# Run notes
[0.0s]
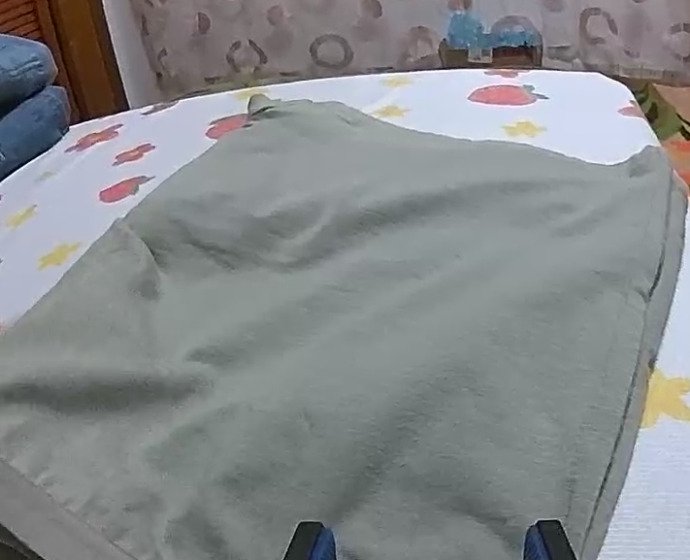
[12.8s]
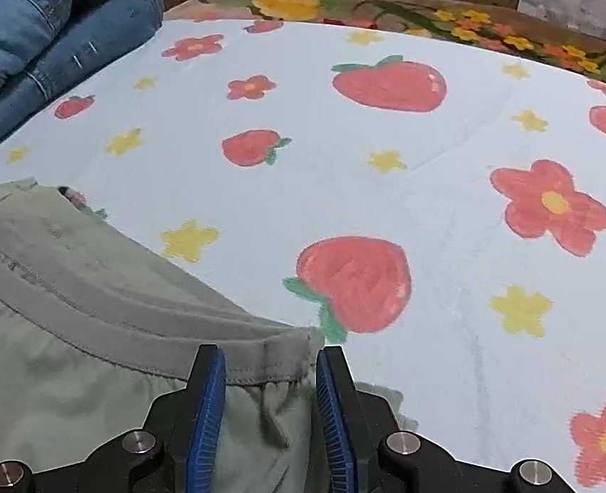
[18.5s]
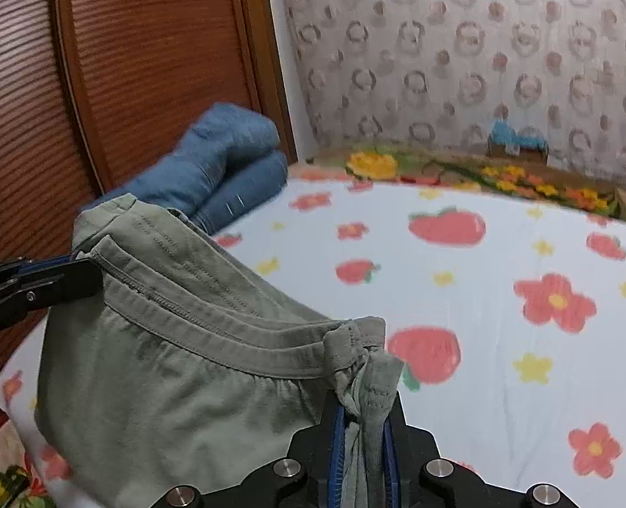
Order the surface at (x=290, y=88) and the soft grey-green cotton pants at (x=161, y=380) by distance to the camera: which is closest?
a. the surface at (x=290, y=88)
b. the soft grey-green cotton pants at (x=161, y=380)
b. the soft grey-green cotton pants at (x=161, y=380)
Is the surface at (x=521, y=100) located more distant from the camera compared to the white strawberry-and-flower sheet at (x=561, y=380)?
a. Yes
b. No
a. Yes
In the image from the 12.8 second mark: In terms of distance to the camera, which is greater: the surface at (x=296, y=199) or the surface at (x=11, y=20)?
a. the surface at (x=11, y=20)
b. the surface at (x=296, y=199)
a. the surface at (x=11, y=20)
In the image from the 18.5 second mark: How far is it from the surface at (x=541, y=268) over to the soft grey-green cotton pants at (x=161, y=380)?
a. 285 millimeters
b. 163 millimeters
a. 285 millimeters
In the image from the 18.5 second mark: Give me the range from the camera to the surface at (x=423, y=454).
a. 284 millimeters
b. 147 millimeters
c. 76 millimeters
c. 76 millimeters
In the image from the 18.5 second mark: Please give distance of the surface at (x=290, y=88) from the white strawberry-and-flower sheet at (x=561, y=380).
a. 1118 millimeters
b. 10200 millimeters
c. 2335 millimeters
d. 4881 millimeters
c. 2335 millimeters
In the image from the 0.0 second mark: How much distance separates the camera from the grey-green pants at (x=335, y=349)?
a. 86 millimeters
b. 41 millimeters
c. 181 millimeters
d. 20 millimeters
c. 181 millimeters
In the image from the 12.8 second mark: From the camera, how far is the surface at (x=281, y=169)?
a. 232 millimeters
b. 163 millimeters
a. 232 millimeters
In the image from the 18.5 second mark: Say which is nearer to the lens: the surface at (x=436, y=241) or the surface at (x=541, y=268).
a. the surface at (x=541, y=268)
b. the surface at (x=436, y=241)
a. the surface at (x=541, y=268)
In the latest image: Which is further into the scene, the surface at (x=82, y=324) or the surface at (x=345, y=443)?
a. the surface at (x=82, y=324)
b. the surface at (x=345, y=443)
a. the surface at (x=82, y=324)
